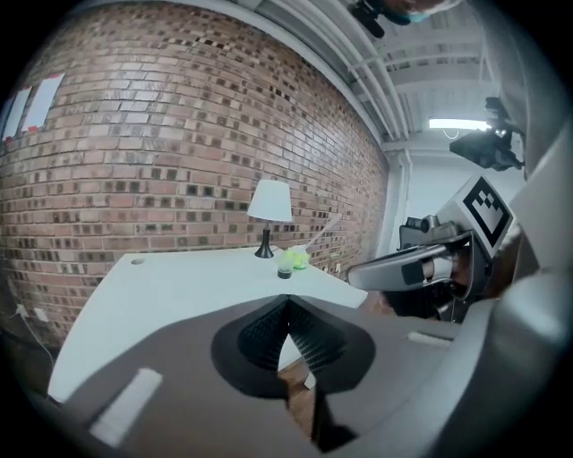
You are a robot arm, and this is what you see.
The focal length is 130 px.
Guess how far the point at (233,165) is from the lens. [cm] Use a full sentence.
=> In camera coordinates, the point at (233,165) has a depth of 62.0 cm.
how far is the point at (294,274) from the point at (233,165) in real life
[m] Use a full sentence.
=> distance from the point at (233,165) to the point at (294,274) is roughly 0.586 m
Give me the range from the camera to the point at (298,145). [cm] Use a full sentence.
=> The point at (298,145) lies at roughly 84.4 cm from the camera.
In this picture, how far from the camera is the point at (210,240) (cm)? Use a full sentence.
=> The point at (210,240) is at a depth of 62.4 cm.
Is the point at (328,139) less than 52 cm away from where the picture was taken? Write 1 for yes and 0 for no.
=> 0
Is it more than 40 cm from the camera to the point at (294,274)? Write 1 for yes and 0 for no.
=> 1
